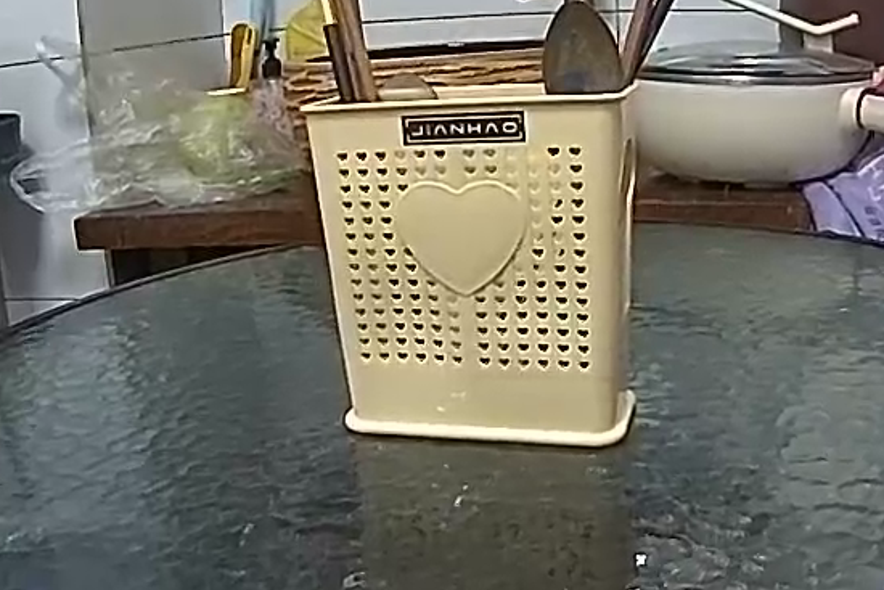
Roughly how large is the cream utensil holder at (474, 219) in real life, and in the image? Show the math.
Actual span ≈ 15.9 cm
Edges: (469, 89), (469, 438)
Apparent span = 438 - 89 = 349 px
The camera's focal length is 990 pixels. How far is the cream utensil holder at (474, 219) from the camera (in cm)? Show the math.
Distance from the camera = focal length · actual span / apparent span = 990 · 15.9 / 349 = 45.1 cm
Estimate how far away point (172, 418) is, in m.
0.506
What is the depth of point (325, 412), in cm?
50.3
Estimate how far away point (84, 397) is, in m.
0.537
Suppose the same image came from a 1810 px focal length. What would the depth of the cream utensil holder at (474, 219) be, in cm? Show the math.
Distance from the camera = focal length · actual span / apparent span = 1810 · 15.9 / 349 = 82.5 cm
